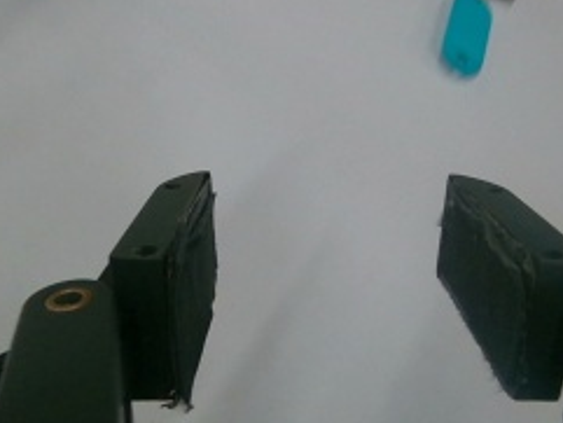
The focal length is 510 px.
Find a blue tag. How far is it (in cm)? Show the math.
Location: (470, 19)
Edge pixels: (446, 27), (487, 37)
Span in pixels = √((487 − 446)² + (37 − 27)²) = 42 px
Real span ≈ 1.9 cm
Distance from the camera = focal length × real span ÷ span in pixels = 510 × 1.9 ÷ 42 = 23.1 cm
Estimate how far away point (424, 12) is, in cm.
23.2
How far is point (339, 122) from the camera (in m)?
0.20
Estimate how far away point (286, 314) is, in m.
0.17
